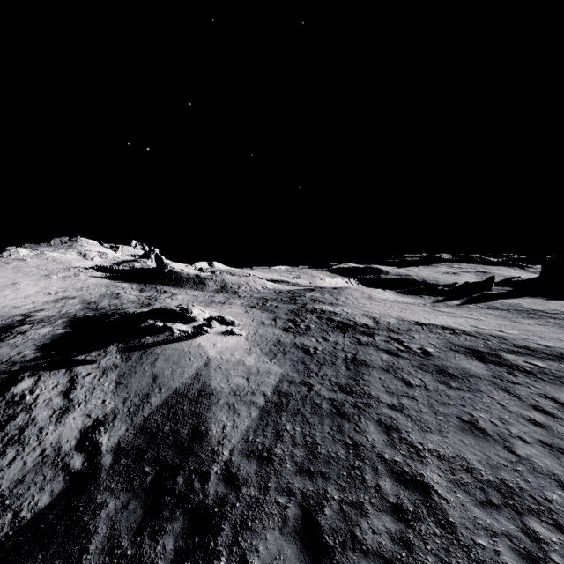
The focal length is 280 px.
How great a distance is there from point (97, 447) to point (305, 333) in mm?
12209

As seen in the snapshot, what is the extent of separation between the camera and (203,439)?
912 centimetres

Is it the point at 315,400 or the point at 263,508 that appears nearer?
the point at 263,508

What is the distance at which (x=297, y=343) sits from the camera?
55.1 feet

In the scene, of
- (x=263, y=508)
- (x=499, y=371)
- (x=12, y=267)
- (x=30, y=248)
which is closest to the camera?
(x=263, y=508)

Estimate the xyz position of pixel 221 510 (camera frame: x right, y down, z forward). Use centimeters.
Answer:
(-143, 544, 670)

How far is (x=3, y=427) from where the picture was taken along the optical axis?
9.28 m

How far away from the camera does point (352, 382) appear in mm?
11969

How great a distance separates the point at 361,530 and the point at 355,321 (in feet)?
52.8

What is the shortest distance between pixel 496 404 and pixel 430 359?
4036 millimetres

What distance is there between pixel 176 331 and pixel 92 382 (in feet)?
13.7

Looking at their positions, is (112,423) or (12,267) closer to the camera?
(112,423)

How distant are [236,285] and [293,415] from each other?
37.3 metres

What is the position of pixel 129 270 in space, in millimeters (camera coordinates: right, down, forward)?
(-30727, -2405, 57000)

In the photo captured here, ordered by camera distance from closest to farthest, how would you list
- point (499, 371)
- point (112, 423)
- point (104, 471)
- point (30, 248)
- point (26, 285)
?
1. point (104, 471)
2. point (112, 423)
3. point (499, 371)
4. point (26, 285)
5. point (30, 248)

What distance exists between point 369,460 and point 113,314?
815 inches

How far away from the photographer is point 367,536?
5766 millimetres

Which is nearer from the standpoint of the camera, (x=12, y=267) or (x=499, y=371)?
(x=499, y=371)

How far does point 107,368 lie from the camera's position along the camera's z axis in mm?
13172

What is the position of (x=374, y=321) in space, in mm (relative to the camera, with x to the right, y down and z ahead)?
(7063, 2979, 21422)

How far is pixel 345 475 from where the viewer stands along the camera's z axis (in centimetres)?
731

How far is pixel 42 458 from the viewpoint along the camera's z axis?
8.51 m

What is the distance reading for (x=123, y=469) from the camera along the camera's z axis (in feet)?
27.1
